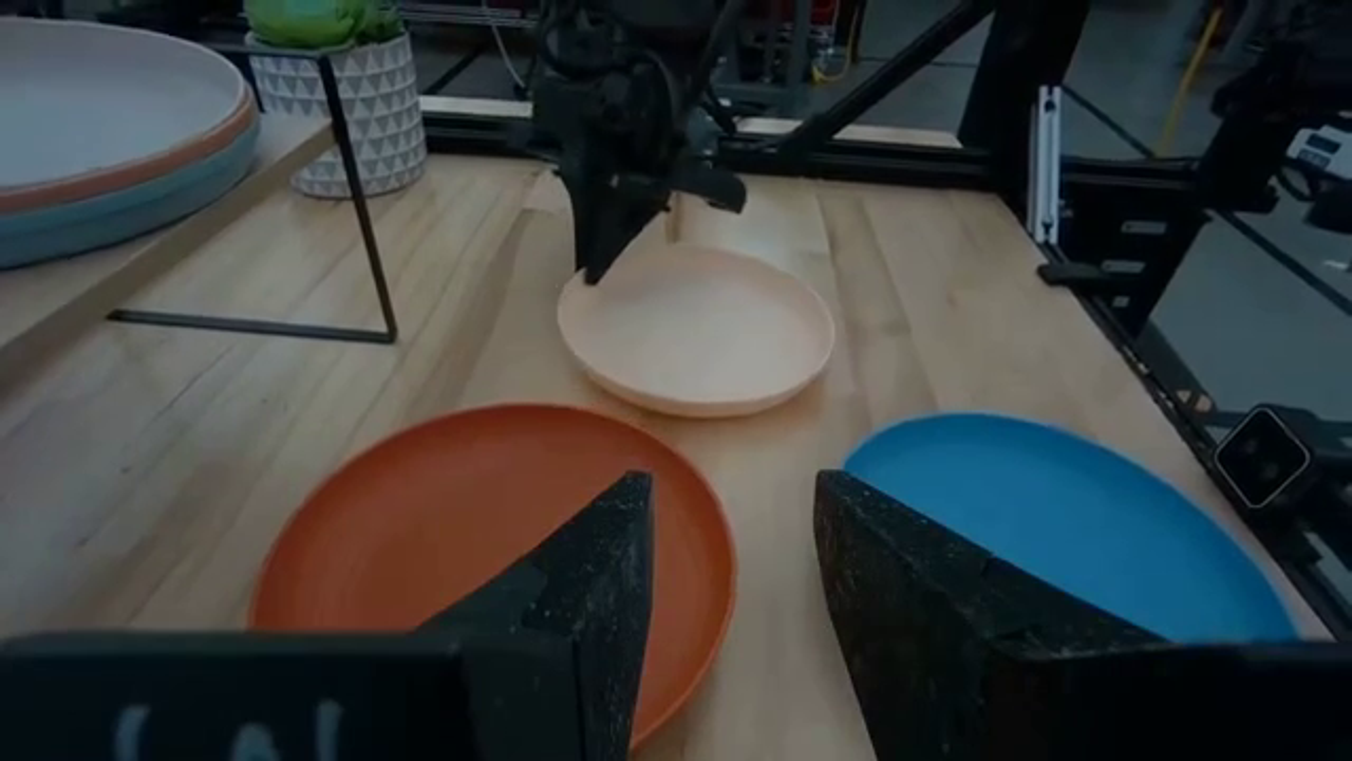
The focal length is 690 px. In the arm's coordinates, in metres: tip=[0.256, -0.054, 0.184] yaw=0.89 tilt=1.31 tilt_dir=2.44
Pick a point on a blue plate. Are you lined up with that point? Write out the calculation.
Blue plate: at (1021, 485)
Where the gripper would land, going straight down: below the picture
Error right in the picture ≈ 0.187 m
Error up in the picture ≈ 0.193 m
Picture right, in the arm's axes = (cos(yaw), sin(yaw)) = (cos(0.89), sin(0.89)) = (0.629, 0.777)
Picture up, in the arm's axes = (-sin(yaw), cos(yaw)) = (-0.777, 0.629)
Move = error right × picture right + error up × picture up = 0.187 × (0.629, 0.777) + 0.193 × (-0.777, 0.629) = (-0.032, 0.267) m
New position = tip + move = (0.256, -0.054) + (-0.032, 0.267) = (0.224, 0.213) m
Length of the move = √((-0.032)² + 0.267²) = 0.269 m
Lined up (within 0.02 m)? 0.269 ≥ 0.02, so no
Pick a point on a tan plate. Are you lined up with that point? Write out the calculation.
Tan plate: at (702, 330)
Where the gripper would land, going straight down: below the picture
Error right in the picture ≈ 0.019 m
Error up in the picture ≈ 0.339 m
Picture right, in the arm's axes = (cos(yaw), sin(yaw)) = (cos(0.89), sin(0.89)) = (0.629, 0.777)
Picture up, in the arm's axes = (-sin(yaw), cos(yaw)) = (-0.777, 0.629)
Move = error right × picture right + error up × picture up = 0.019 × (0.629, 0.777) + 0.339 × (-0.777, 0.629) = (-0.251, 0.228) m
New position = tip + move = (0.256, -0.054) + (-0.251, 0.228) = (0.005, 0.174) m
Length of the move = √((-0.251)² + 0.228²) = 0.339 m
Lined up (within 0.02 m)? 0.339 ≥ 0.02, so no
